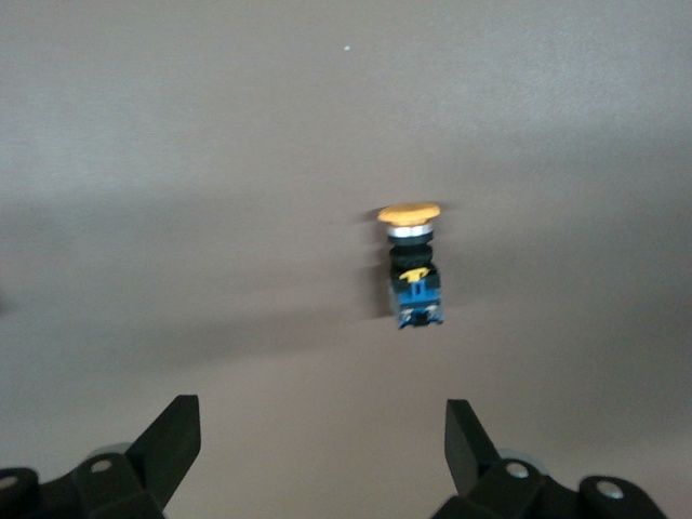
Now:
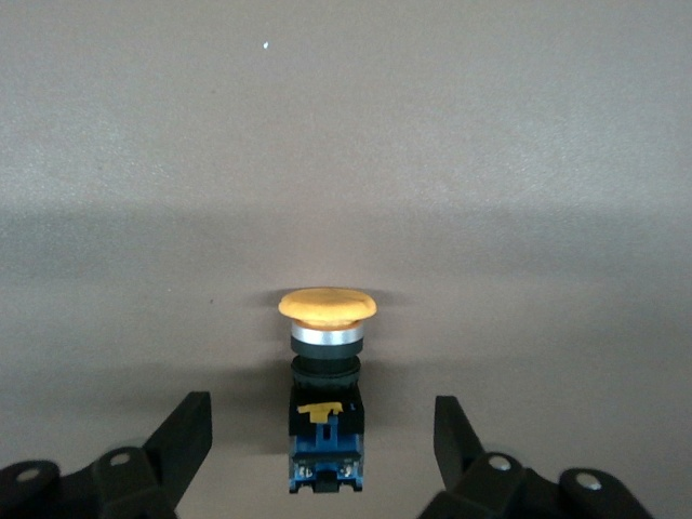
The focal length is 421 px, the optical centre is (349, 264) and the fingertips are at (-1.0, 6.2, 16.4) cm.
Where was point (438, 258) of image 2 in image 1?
[475, 175]
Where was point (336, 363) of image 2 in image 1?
[420, 246]
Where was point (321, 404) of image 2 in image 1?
[414, 270]
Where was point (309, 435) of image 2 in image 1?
[408, 292]
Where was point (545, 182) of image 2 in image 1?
[544, 112]
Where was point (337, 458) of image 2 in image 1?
[426, 305]
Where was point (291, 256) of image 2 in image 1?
[378, 186]
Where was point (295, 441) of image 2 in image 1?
[399, 297]
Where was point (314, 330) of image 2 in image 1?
[403, 227]
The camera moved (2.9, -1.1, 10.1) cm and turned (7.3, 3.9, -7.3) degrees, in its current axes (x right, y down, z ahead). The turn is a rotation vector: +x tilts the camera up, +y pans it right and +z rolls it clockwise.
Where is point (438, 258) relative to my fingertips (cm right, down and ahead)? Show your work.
In image 1: (475, 175)
Lens distortion: small, but the point shifts too little to triangulate reliably
Depth ≈ 18.8 cm
Right of the camera = (x - centre x) * depth / focal length = (438 - 349) * 18.8 / 421 = 4.0 cm
Down from the camera = (y - centre y) * depth / focal length = (258 - 264) * 18.8 / 421 = -0.3 cm
Offset = (right, down, depth) - fingertips = (4.0, -0.3, 18.8) - (-1.0, 6.2, 16.4) = (5.0, -6.5, 2.4) cm
Between the fingers? no
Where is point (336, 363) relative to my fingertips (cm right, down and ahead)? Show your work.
In image 1: (420, 246)
Lens distortion: small
Corrected for the turn = (420, 246) rotated by (-7.3, -3.9, 7.3) degrees = (389, 307)
Shift in y = 307 - 363 = -56 px
Pixels from centre = 307 - 264 = 43 px
Depth = (focal length * move down - pixels from centre * move ahead) / shift = (421 * (-1.1) - 43 * 10.1) / (-56) = (-463.1 - 434.3) / (-56) = -897.4 / (-56) = 16.0 cm
Right of the camera = (x - centre x) * depth / focal length = (336 - 349) * 16.0 / 421 = -0.5 cm
Down from the camera = (y - centre y) * depth / focal length = (363 - 264) * 16.0 / 421 = 3.8 cm
Offset = (right, down, depth) - fingertips = (-0.5, 3.8, 16.0) - (-1.0, 6.2, 16.4) = (0.5, -2.4, -0.4) cm
Between the fingers? no
